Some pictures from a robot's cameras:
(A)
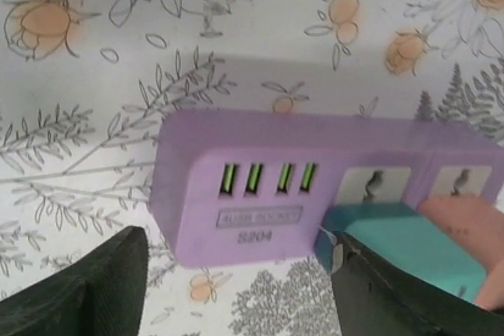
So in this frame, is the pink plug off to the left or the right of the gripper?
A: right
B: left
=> A: right
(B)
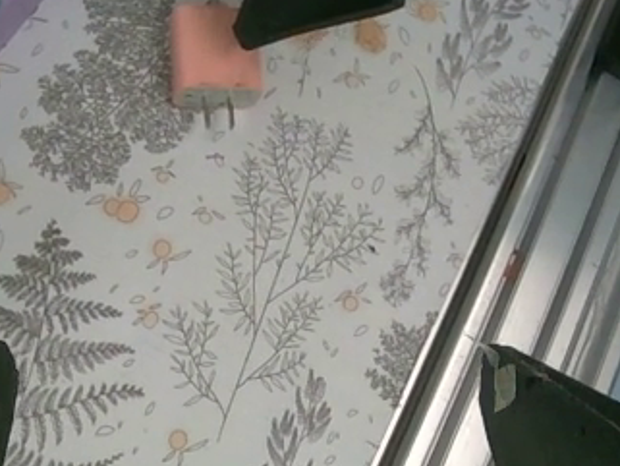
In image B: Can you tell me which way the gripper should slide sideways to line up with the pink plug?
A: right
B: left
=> B: left
